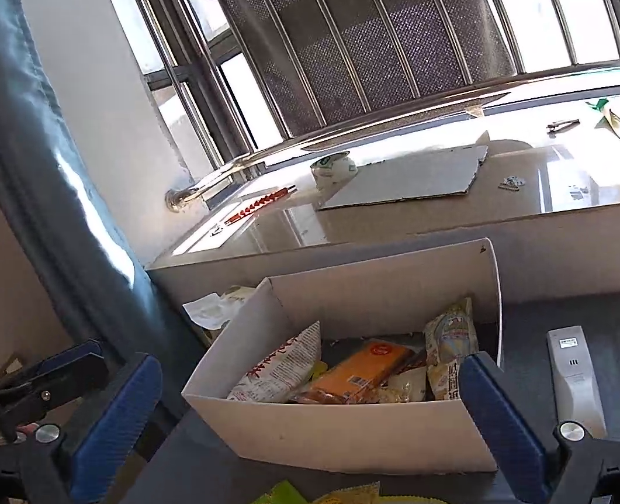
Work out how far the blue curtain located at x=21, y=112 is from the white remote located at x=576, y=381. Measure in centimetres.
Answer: 92 centimeters.
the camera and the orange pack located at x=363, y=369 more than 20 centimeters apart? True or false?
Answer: True.
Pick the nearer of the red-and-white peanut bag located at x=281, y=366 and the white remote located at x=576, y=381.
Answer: The white remote.
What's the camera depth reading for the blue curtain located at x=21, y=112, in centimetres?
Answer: 49 centimeters.
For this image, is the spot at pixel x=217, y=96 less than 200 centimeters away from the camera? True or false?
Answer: True.
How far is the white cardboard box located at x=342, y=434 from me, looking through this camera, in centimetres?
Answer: 26 centimeters.
